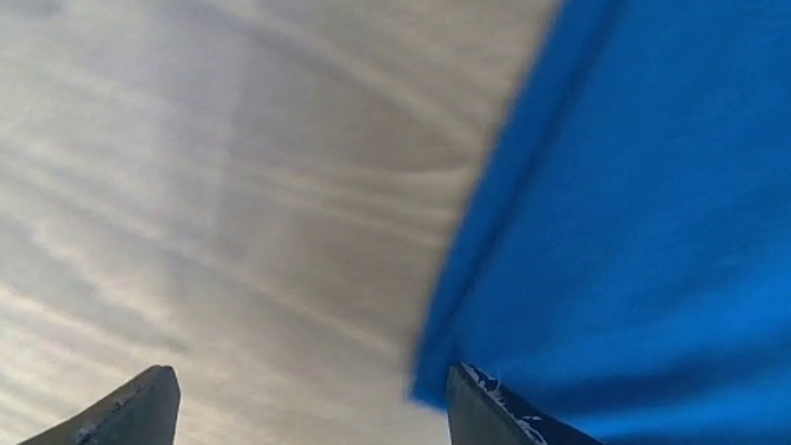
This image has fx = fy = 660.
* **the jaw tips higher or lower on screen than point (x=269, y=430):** higher
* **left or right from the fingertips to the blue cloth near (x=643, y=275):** right
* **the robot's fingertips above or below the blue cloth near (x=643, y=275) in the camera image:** below
